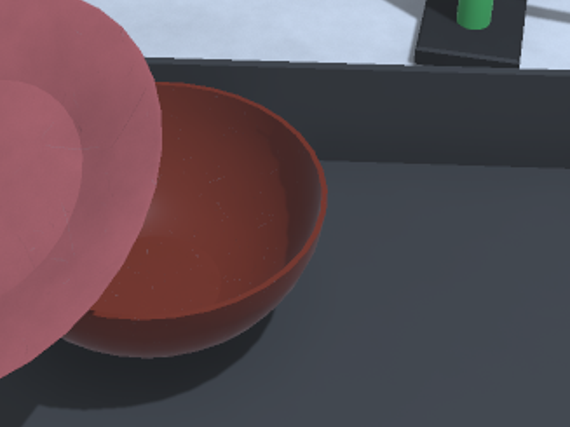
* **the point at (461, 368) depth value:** 28.6 in.
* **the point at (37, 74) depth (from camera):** 27.7 in.
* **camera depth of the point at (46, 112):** 27.3 in.
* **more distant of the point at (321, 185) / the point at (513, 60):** The point at (513, 60).
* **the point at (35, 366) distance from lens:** 28.3 in.
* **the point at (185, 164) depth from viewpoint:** 31.5 in.
